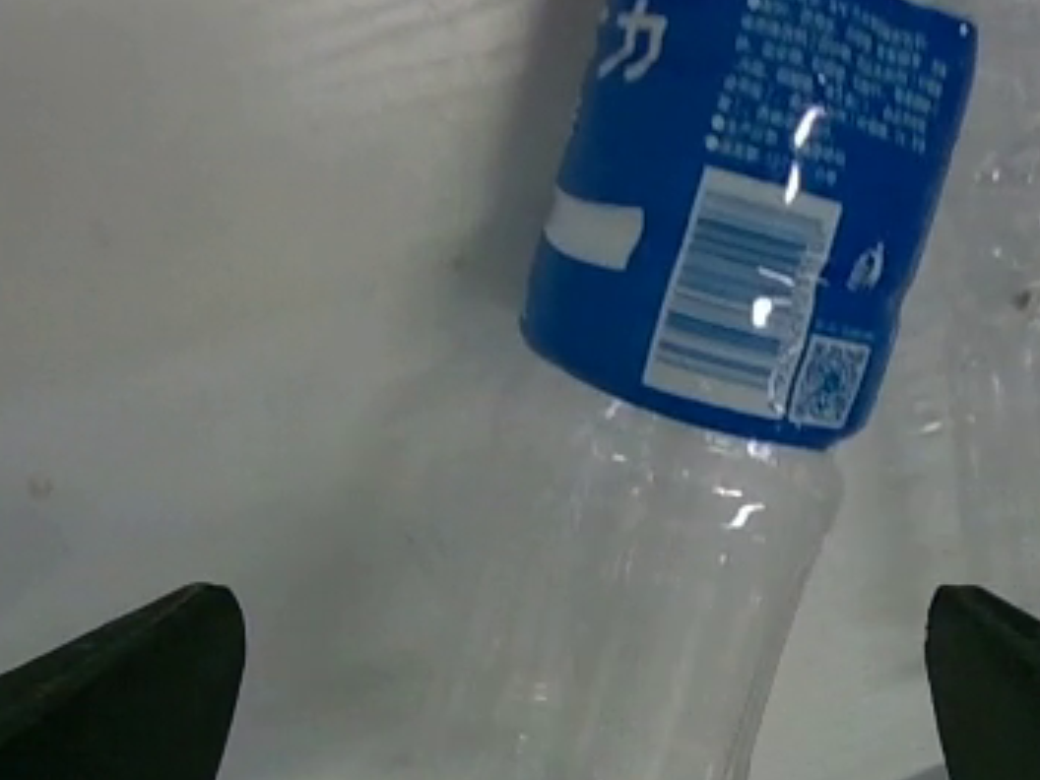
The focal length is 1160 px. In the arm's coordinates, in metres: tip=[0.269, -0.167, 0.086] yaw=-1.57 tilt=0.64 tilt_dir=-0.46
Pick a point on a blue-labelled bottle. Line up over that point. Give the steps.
Blue-labelled bottle: pixel (778, 81)
Where the gripper would land: (458, 434)
Offset right in the picture ≈ 0.038 m
Offset up in the picture ≈ 0.065 m
Picture right, in the arm's axes = (cos(yaw), sin(yaw)) = (cos(-1.57), sin(-1.57)) = (0.001, -1.000)
Picture up, in the arm's axes = (-sin(yaw), cos(yaw)) = (1.000, 0.001)
Move = offset right × picture right + offset up × picture up = 0.038 × (0.001, -1.000) + 0.065 × (1.000, 0.001) = (0.065, -0.038) m
New position = tip + move = (0.269, -0.167) + (0.065, -0.038) = (0.334, -0.205) m
Distance to move = √(0.065² + (-0.038)²) = 0.075 m
Already lined up (within 0.02 m)? 0.075 ≥ 0.02, so no
